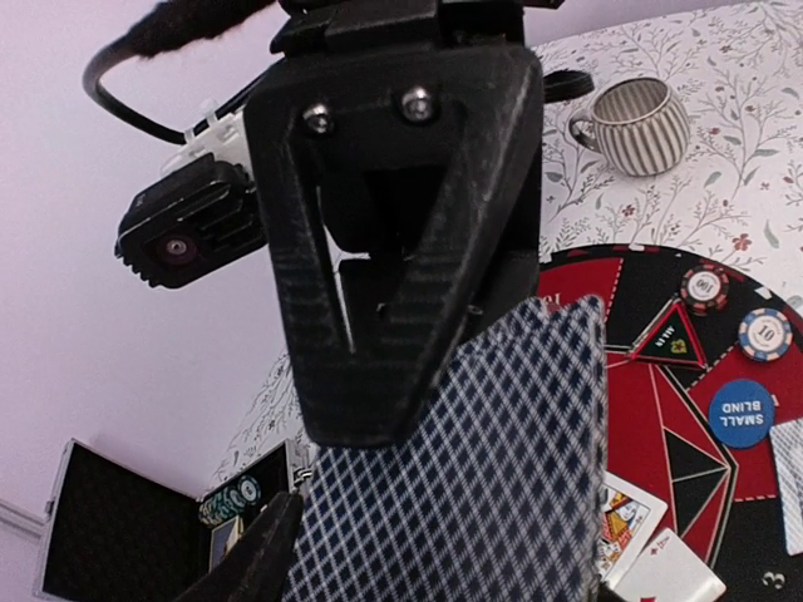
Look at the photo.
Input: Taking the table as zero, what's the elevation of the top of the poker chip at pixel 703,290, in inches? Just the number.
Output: 0.6
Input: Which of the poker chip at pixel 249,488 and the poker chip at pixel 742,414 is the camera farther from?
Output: poker chip at pixel 249,488
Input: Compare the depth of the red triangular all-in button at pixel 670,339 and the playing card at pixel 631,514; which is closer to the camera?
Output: playing card
